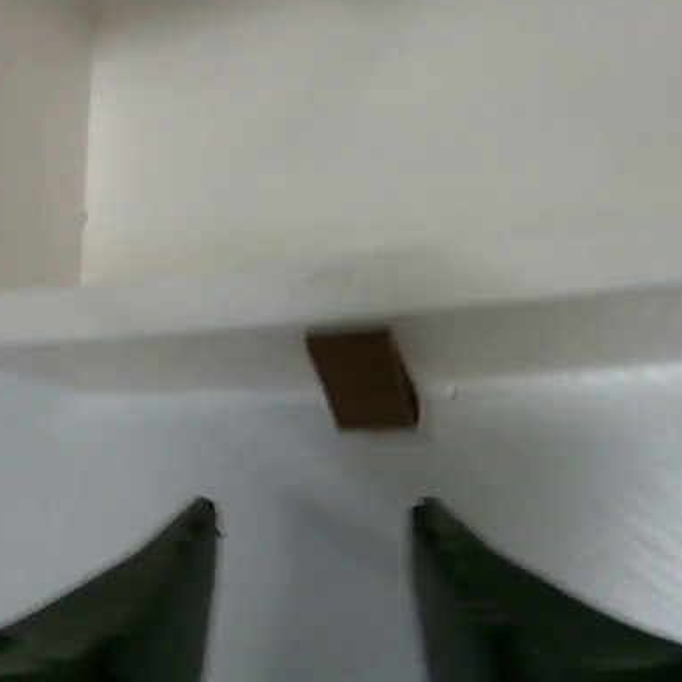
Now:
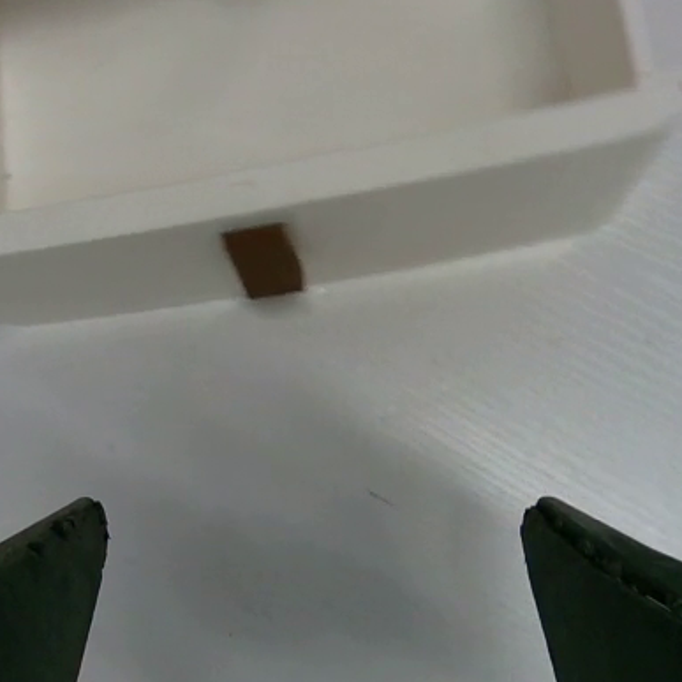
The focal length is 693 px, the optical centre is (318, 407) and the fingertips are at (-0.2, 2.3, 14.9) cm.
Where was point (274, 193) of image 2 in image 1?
[374, 295]
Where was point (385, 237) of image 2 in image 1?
[537, 344]
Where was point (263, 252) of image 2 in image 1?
[353, 372]
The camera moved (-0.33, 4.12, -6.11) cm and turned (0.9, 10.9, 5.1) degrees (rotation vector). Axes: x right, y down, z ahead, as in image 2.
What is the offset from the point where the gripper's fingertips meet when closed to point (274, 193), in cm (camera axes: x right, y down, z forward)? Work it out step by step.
In image 1: (374, 295)
Lens distortion: small
With the camera's turn undone = (374, 295) rotated by (-0.9, -10.9, -5.1) degrees = (232, 307)
Parallax in y = 307 - 193 = 114 px
Pixels from centre = 307 - 407 = -100 px
Depth = (focal length * move down - pixels from centre * move ahead) / parallax = (693 * 4.12 - (-100) * (-6.11)) / 114 = (2855.16 - 611) / 114 = 2244.16 / 114 = 19.7 cm
Right of the camera = (x - centre x) * depth / focal length = (274 - 318) * 19.7 / 693 = -1.3 cm
Down from the camera = (y - centre y) * depth / focal length = (193 - 407) * 19.7 / 693 = -6.1 cm
From the fingertips = (right, down, depth) - fingertips = (-1.3, -6.1, 19.7) - (-0.2, 2.3, 14.9) = (-1.1, -8.4, 4.8) cm
If I closed now, would that point be between the fingertips? no
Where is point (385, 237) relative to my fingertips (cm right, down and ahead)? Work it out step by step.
In image 1: (537, 344)
Lens distortion: small
With the camera's turn undone = (537, 344) rotated by (-0.9, -10.9, -5.1) degrees = (393, 345)
Parallax in y = 345 - 237 = 108 px
Pixels from centre = 345 - 407 = -62 px
Depth = (focal length * move down - pixels from centre * move ahead) / parallax = (693 * 4.12 - (-62) * (-6.11)) / 108 = (2855.16 - 378.82) / 108 = 2476.34 / 108 = 22.9 cm
Right of the camera = (x - centre x) * depth / focal length = (385 - 318) * 22.9 / 693 = 2.2 cm
Down from the camera = (y - centre y) * depth / focal length = (237 - 407) * 22.9 / 693 = -5.6 cm
From the fingertips = (right, down, depth) - fingertips = (2.2, -5.6, 22.9) - (-0.2, 2.3, 14.9) = (2.4, -7.9, 8.0) cm
If I closed now, would that point be between the fingertips? no
